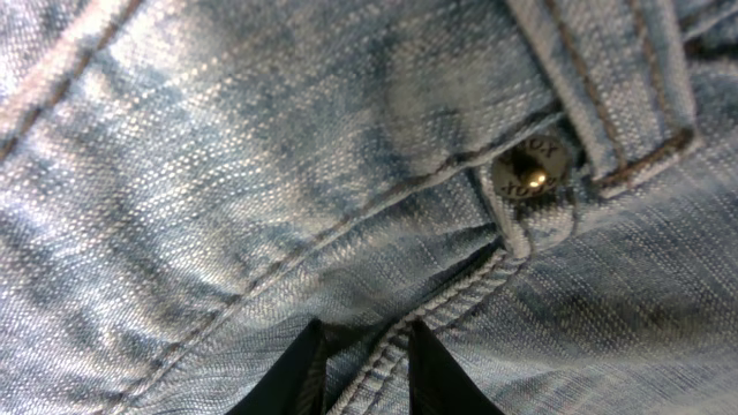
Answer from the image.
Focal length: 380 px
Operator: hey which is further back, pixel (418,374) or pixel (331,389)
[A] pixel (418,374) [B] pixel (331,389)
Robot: [B]
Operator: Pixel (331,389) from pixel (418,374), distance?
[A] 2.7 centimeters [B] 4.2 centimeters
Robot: [B]
